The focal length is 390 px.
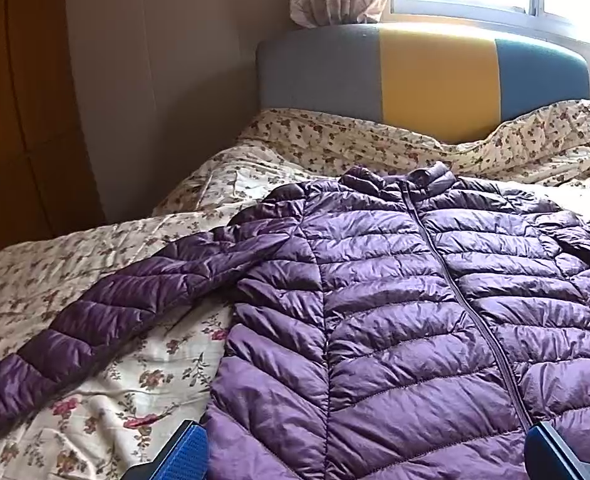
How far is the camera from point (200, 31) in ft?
4.544

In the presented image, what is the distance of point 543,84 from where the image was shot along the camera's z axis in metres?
1.033

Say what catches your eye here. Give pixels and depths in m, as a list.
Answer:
- floral bedspread (129, 401): 0.303 m
- glossy purple quilted puffer jacket (416, 351): 0.286 m

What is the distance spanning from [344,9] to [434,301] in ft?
3.893

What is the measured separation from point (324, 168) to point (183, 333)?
0.853 metres

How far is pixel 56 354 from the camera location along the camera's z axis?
34.6cm

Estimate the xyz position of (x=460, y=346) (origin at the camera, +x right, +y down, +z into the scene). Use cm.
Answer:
(13.5, 8.6, 28.8)

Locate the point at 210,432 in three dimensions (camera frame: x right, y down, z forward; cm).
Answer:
(-5.9, 12.0, 22.6)

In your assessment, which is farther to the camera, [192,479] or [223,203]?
[223,203]

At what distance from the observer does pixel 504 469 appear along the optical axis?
17.9 cm

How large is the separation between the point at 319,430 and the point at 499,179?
1080 mm

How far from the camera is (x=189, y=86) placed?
1.494 meters

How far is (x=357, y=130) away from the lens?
3.649 ft

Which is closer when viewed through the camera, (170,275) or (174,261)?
(170,275)

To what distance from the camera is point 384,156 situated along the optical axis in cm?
111.4

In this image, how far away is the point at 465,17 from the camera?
1233mm

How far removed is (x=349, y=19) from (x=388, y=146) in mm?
509

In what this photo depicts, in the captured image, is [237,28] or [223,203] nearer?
[223,203]
